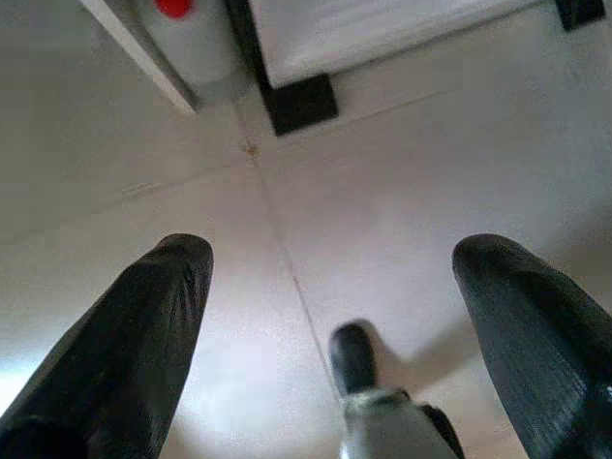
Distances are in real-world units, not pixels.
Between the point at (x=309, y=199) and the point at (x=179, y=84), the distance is 26.2 cm.
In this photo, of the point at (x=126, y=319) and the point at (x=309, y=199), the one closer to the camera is the point at (x=126, y=319).
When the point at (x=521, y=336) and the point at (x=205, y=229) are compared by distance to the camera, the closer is the point at (x=521, y=336).
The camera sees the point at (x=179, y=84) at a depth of 58.6 cm.
